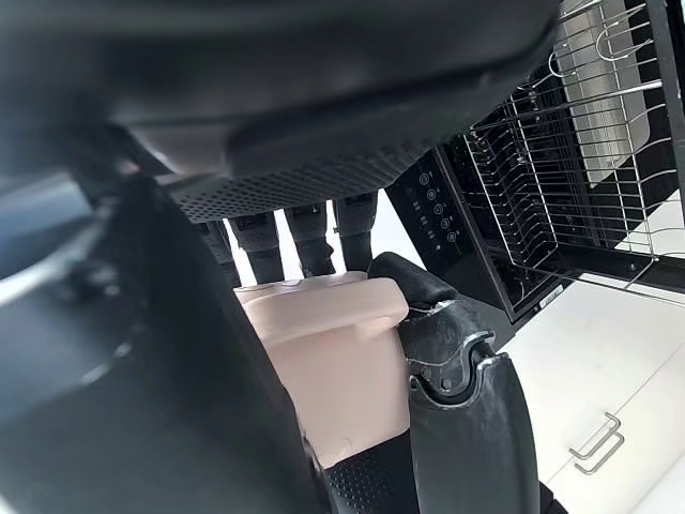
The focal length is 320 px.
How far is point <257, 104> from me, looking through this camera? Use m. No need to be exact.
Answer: 0.05 meters or so.
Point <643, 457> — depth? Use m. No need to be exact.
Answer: Estimated at 0.65 meters.
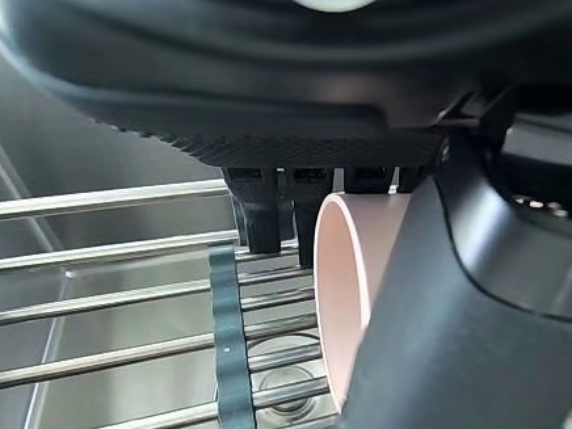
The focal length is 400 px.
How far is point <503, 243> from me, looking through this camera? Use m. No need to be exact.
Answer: 0.05 meters or so.
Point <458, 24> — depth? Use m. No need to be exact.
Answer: Estimated at 0.05 meters.
